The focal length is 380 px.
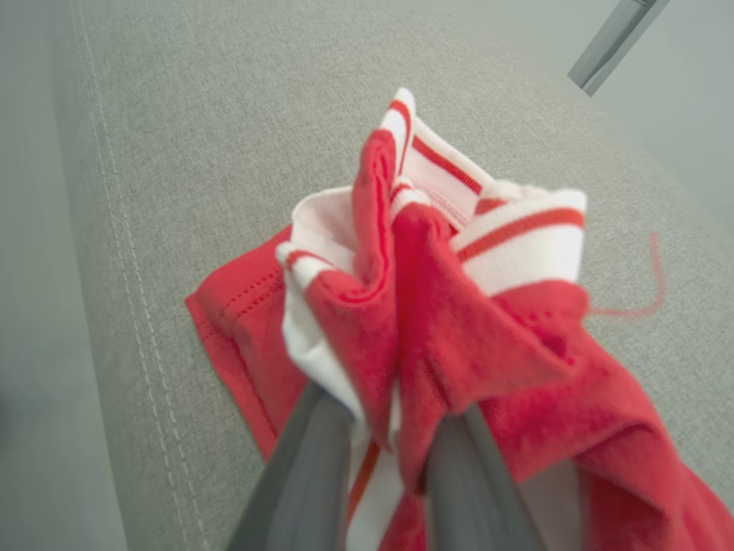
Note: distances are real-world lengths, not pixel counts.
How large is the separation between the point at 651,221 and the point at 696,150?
452 millimetres

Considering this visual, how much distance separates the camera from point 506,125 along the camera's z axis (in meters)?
0.287

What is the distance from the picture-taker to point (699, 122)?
0.553m

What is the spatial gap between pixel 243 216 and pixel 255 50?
0.159 metres

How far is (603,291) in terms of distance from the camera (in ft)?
0.654

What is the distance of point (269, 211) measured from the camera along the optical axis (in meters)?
0.194

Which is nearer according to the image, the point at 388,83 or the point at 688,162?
the point at 388,83

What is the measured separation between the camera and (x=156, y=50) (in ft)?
0.833

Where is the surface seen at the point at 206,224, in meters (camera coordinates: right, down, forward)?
(-0.080, -0.025, 0.189)

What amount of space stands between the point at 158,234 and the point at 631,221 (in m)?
0.296

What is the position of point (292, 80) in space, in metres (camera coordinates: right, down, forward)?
(-0.052, -0.135, 0.261)

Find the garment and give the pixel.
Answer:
(462, 321)

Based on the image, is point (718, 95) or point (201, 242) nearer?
point (201, 242)

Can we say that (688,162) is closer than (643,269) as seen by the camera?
No

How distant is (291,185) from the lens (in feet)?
0.672

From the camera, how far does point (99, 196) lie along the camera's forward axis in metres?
0.201

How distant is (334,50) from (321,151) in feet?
0.430

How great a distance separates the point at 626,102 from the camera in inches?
25.13
